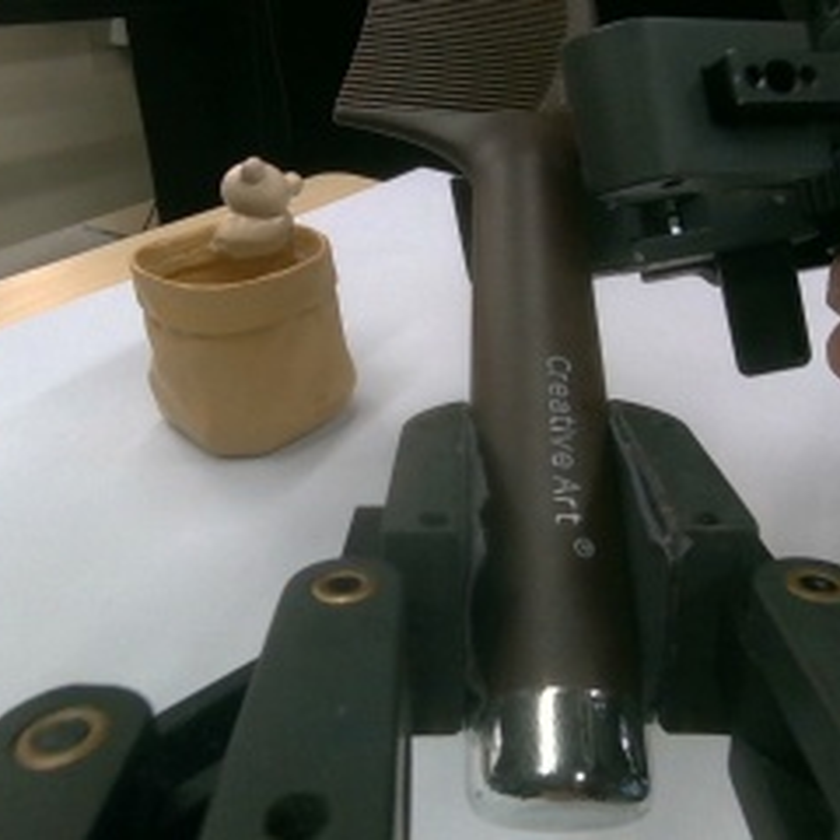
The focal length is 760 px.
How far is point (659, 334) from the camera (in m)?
0.427
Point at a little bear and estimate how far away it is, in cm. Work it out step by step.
Location: (257, 197)
Endpoints: (253, 252), (265, 162)
Size in the image = √((265 − 253)² + (252 − 162)²) = 91 px
Actual size ≈ 3.6 cm
Distance from the camera = focal length × actual size ÷ size in the image = 760 × 3.6 ÷ 91 = 30.1 cm
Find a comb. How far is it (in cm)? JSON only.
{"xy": [530, 351], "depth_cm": 8.7}
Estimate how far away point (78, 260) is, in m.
0.513
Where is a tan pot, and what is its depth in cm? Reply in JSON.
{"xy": [246, 341], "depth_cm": 28.3}
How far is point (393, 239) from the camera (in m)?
0.520
